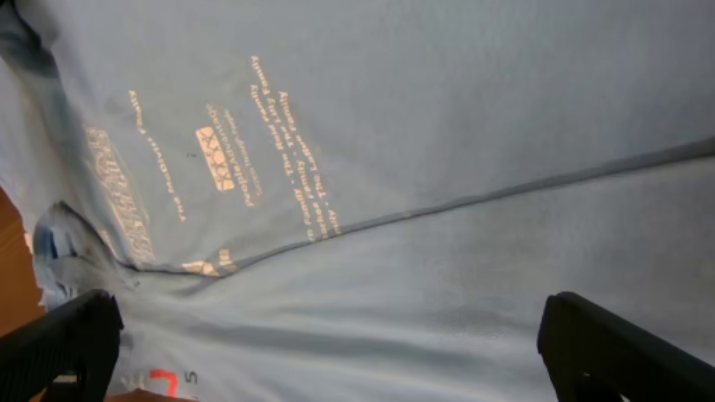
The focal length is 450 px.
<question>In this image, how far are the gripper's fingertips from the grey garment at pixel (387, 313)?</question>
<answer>approx 15.1 cm</answer>
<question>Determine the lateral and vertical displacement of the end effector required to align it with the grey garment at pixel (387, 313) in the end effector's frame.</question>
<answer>right: 2.9 cm / down: 10.4 cm</answer>
